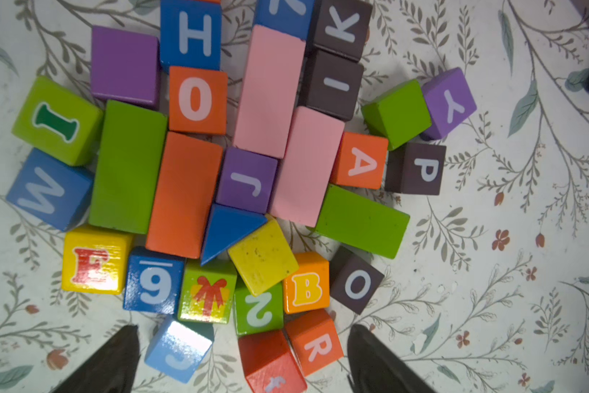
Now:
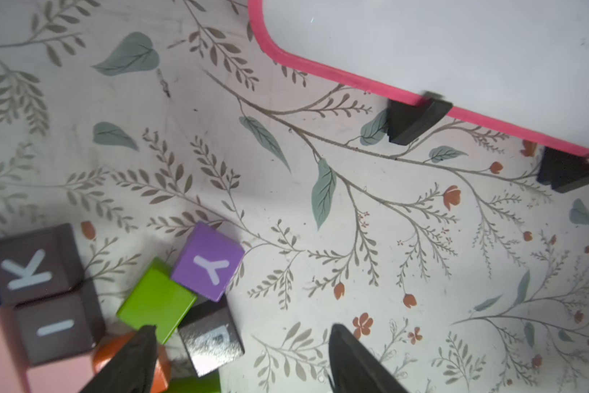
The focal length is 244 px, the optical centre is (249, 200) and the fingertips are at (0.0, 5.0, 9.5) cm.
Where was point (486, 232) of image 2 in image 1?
out of view
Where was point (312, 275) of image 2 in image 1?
[487, 174]
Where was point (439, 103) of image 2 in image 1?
out of view
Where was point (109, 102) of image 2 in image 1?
out of view
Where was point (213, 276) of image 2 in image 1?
[450, 115]
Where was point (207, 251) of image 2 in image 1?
[455, 92]
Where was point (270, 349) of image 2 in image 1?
[433, 218]
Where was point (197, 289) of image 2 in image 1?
[435, 118]
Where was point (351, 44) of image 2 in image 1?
out of view
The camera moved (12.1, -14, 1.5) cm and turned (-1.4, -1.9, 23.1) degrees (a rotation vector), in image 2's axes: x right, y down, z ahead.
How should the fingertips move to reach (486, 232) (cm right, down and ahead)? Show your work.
In image 1: out of view, so can't triangulate
Estimated depth ≈ 18.2 cm
Right of the camera = (x − centre x) × depth ÷ focal length = (486 − 249) × 18.2 ÷ 244 = 17.7 cm
Down from the camera = (y − centre y) × depth ÷ focal length = (232 − 200) × 18.2 ÷ 244 = 2.4 cm
From the fingertips = (right, down, depth) − fingertips = (17.7, 2.4, 18.2) − (0.0, 5.0, 9.5) = (17.7, -2.6, 8.7) cm
Between the fingers? no
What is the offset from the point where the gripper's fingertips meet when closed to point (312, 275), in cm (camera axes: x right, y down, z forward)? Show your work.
In image 1: (487, 174)
Lens distortion: small
With the camera's turn undone = (487, 174) rotated by (1.4, 1.9, -23.1) degrees = (473, 70)
Parallax in y = 70 − 275 = -205 px
Pixels from centre = 70 − 200 = -130 px
Depth = (focal length × move down − pixels from centre × move ahead) ÷ parallax = (244 × (-14) − (-130) × 1.5) ÷ (-205) = (-3416 − (-195)) ÷ (-205) = -3221 ÷ (-205) = 15.7 cm
Right of the camera ≈ 4.1 cm
Down from the camera ≈ 4.6 cm
From the fingertips = (right, down, depth) − fingertips = (4.1, 4.6, 15.7) − (0.0, 5.0, 9.5) = (4.1, -0.4, 6.2) cm
Between the fingers? no
